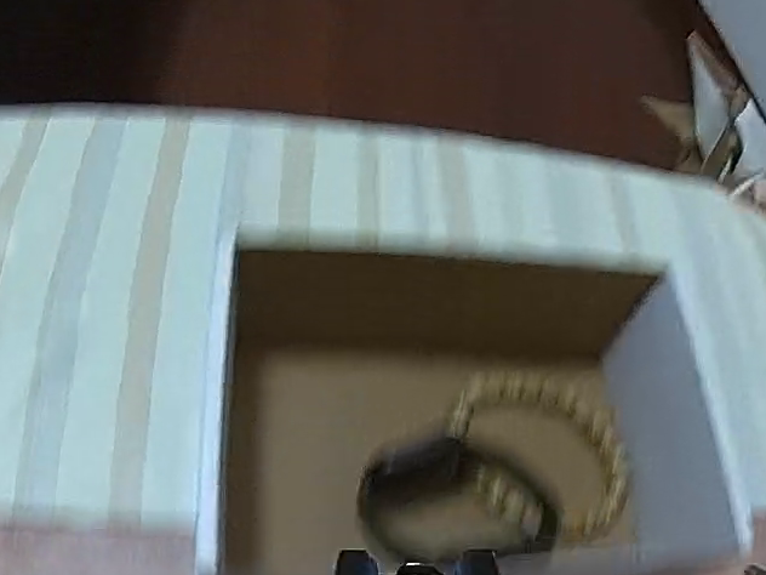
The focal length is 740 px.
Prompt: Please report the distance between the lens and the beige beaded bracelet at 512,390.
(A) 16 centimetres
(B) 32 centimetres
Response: (B)

